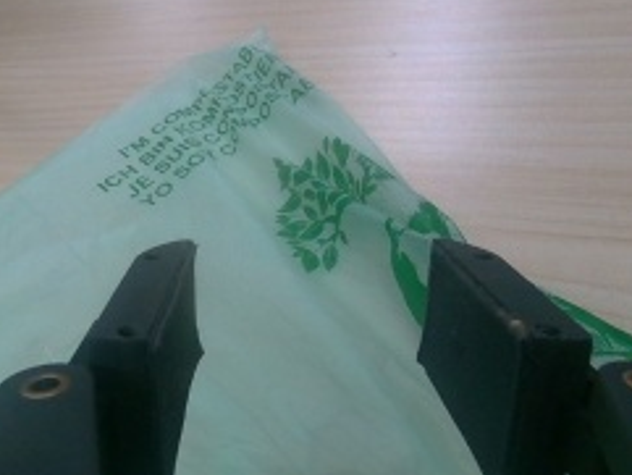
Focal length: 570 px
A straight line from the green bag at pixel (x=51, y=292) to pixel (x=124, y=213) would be 4.4cm long.
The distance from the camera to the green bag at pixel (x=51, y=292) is 20.9cm.
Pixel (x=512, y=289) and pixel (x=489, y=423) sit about 2.0cm from each other.
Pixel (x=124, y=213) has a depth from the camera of 23.1cm.
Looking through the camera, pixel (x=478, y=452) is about 8.6cm away.
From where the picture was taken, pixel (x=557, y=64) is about 26.1cm away.
